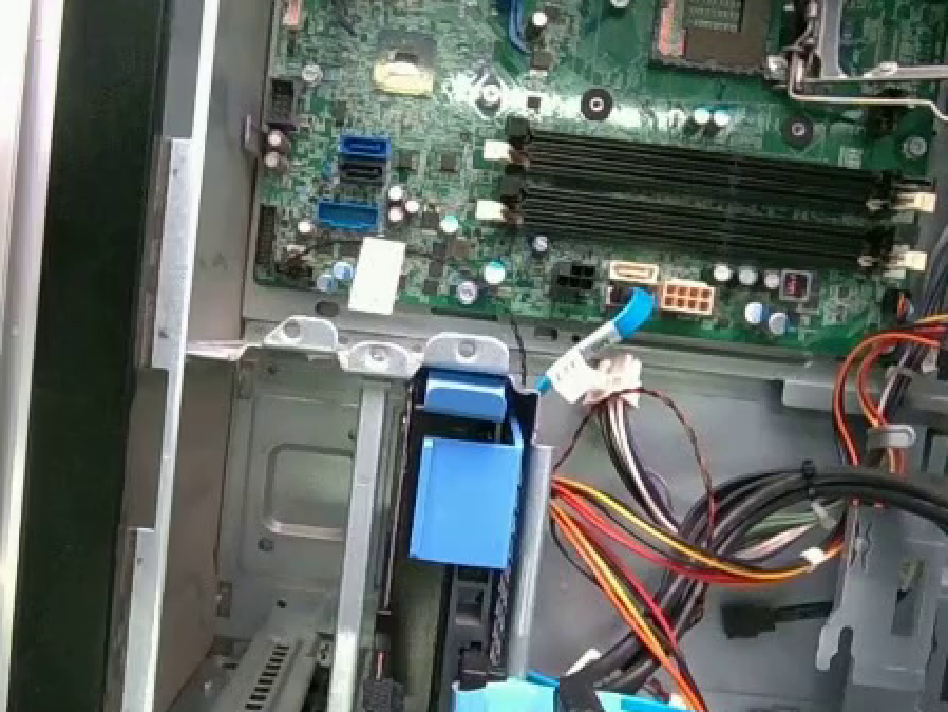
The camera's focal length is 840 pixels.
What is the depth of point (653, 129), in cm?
30.6
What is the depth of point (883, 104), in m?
0.29
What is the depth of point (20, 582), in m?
0.16
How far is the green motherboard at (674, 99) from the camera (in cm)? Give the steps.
Physical span ≈ 24.3 cm
Edge pixels: (271, 60), (931, 124)
Span in the image = √((931 - 271)² + (124 - 60)²) = 663 px
Depth = focal length × physical span / span in the image = 840 × 24.3 / 663 = 30.8 cm
